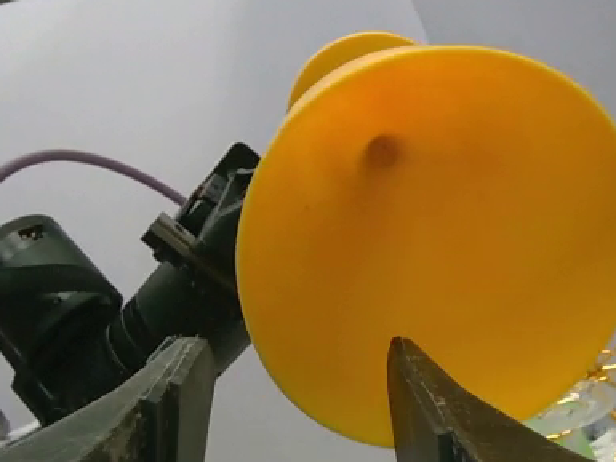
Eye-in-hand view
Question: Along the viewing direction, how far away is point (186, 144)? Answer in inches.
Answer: 33.9 in

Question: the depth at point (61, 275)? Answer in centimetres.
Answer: 30.0 cm

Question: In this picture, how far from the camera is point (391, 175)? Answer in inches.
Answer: 6.0 in

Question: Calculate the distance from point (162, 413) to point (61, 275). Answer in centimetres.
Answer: 22.0 cm

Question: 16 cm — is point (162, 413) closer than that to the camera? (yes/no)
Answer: Yes

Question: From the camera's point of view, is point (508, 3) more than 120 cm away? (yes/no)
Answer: No

